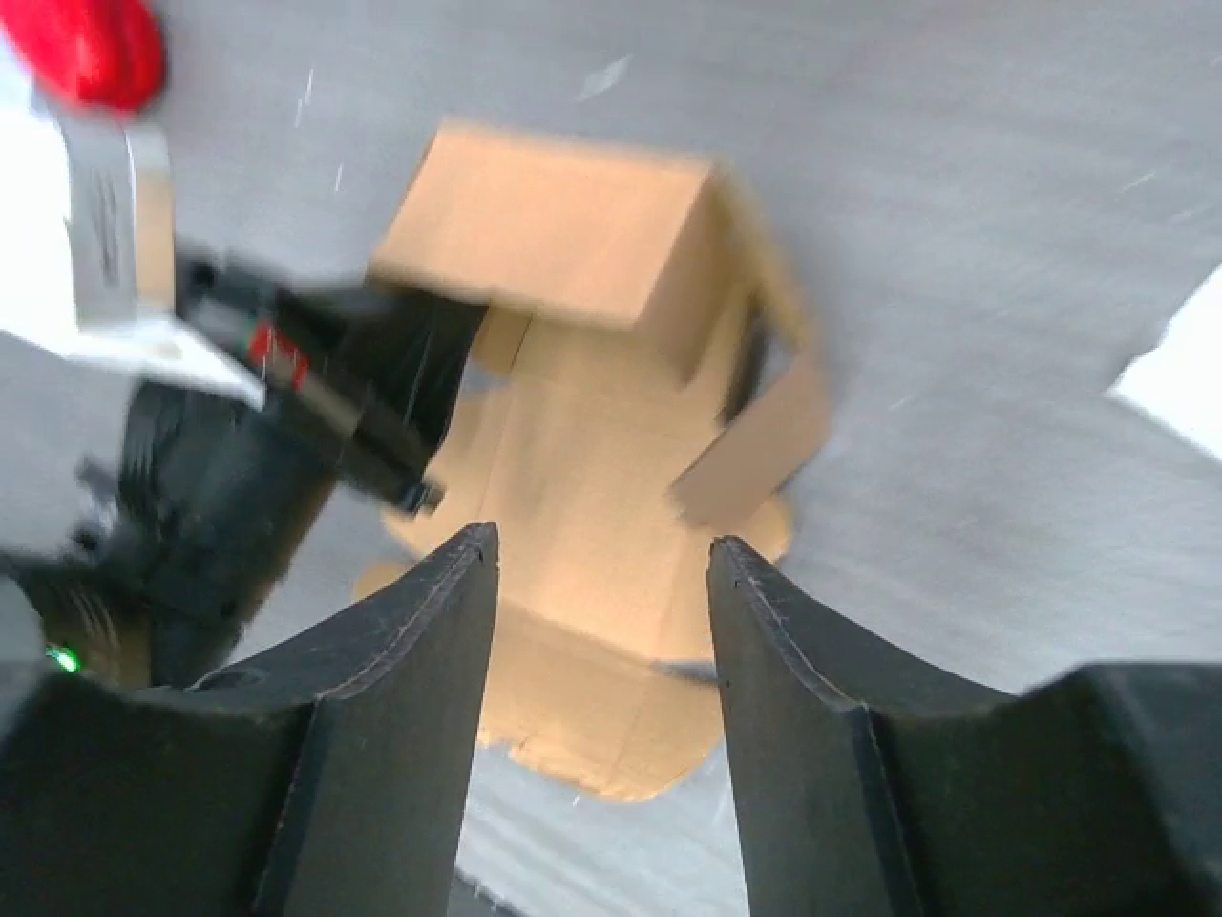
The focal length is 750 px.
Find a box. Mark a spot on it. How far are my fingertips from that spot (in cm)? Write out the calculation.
Where the fingertips would meet: pixel (599, 548), depth ≈ 14.9 cm
Box: pixel (625, 266), depth ≈ 22.2 cm
Ahead = object depth − fingertip depth = 22.2 − 14.9 = 7.3 cm
Right of the fingertips ≈ 0.6 cm
Down from the fingertips ≈ -7.5 cm
Straight-line distance = √(ahead² + right² + down²) = √(7.3² + 0.6² + (-7.5)²) = 10.5 cm
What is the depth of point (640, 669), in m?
0.322
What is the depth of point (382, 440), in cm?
25.0
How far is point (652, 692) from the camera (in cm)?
31.9
